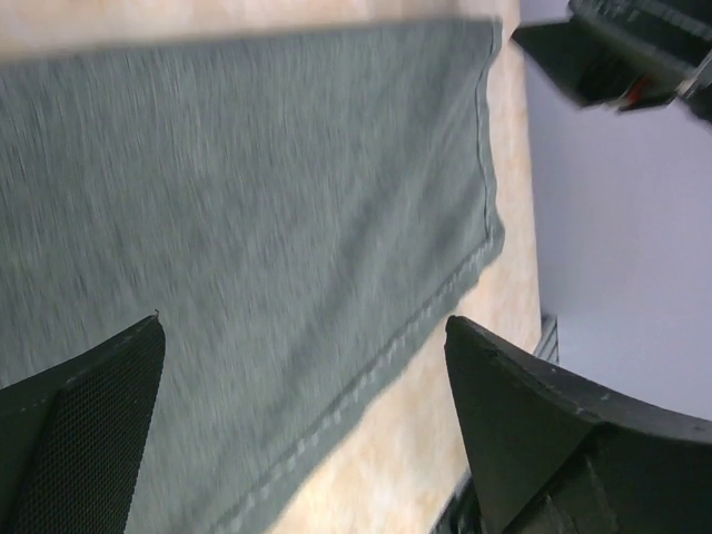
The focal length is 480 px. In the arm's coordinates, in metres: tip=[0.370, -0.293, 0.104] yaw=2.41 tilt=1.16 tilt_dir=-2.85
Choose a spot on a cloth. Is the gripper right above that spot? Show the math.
Cloth: at (285, 147)
Going straight down, the gripper lands at: (151, 315)
Error right in the image ≈ 0.078 m
Error up in the image ≈ 0.089 m
Image right, in the arm's axes = (cos(yaw), sin(yaw)) = (cos(2.41), sin(2.41)) = (-0.744, 0.668)
Image up, in the arm's axes = (-sin(yaw), cos(yaw)) = (-0.668, -0.744)
Move = error right · image right + error up · image up = 0.078 · (-0.744, 0.668) + 0.089 · (-0.668, -0.744) = (-0.117, -0.014) m
Goal = tip + move = (0.370, -0.293) + (-0.117, -0.014) = (0.253, -0.307) m
Distance to move = √((-0.117)² + (-0.014)²) = 0.118 m
Lined up (within 0.02 m)? 0.118 ≥ 0.02, so no
